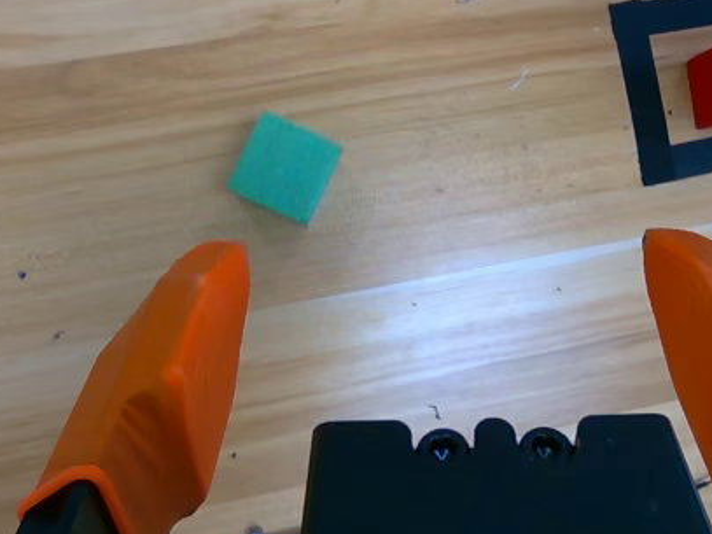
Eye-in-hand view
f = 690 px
1. Work out how far pixel (480, 328) is from the camera's viewpoint.
362 mm
2. Q: distance between pixel (427, 0) and pixel (520, 130)?
85 mm
3. Pixel (371, 154) is less than 900 mm from camera, true? (Y/N)
Y
4. Can you tell how far pixel (543, 195) is from the camera?
363 mm
